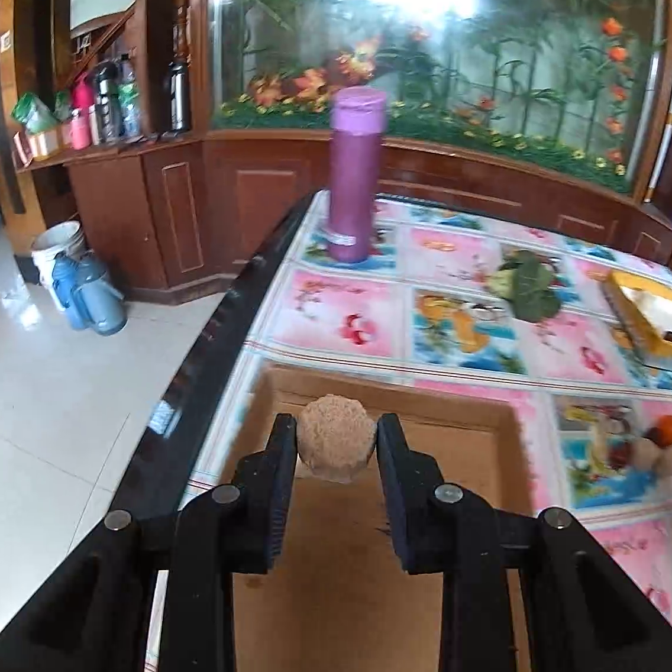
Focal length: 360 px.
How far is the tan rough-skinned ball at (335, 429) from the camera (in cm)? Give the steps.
Actual span ≈ 2.9 cm
Endpoints: (328, 481), (341, 395)
Span in pixels = √((341 - 328)² + (481 - 395)²) = 87 px
Distance from the camera = focal length · actual span / span in pixels = 360 · 2.9 / 87 = 12.0 cm
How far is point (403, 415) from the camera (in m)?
0.29
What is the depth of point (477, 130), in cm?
111.3
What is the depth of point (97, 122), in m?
1.12
